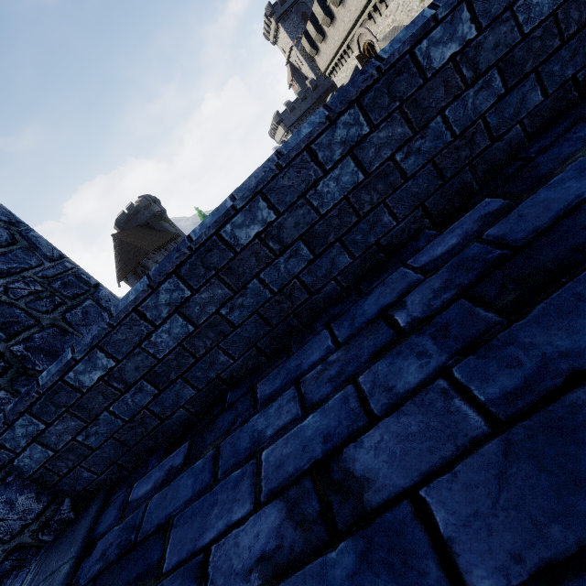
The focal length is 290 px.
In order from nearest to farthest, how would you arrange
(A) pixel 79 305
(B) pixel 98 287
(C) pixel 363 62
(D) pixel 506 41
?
(D) pixel 506 41 < (A) pixel 79 305 < (B) pixel 98 287 < (C) pixel 363 62

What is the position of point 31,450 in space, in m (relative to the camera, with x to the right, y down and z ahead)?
(-1.98, 1.19, 2.21)

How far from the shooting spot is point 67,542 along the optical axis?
2.17 metres

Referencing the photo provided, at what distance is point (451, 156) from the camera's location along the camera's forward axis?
1845 mm

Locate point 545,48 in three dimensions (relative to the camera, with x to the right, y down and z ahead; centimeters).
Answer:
(146, -142, 170)

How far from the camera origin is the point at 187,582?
1233 millimetres

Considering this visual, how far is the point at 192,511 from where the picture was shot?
154cm

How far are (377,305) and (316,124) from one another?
1.11 meters

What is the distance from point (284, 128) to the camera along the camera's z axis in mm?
60094

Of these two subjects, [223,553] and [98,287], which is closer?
[223,553]

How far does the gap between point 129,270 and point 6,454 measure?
148 ft

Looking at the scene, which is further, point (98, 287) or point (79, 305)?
point (98, 287)

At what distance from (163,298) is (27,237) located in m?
3.98

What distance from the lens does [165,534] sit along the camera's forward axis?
1.60 metres

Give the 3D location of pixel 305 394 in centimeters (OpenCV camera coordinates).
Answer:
(7, 56, 163)

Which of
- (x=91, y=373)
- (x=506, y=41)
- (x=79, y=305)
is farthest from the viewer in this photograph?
(x=79, y=305)

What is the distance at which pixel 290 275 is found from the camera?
1.99 m

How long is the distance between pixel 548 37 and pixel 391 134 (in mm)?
1016

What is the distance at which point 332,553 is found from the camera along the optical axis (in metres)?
0.93

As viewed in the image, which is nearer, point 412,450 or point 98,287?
point 412,450

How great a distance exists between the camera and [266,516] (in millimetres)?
1215

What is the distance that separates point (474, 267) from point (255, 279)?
4.13ft

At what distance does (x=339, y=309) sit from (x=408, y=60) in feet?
4.89
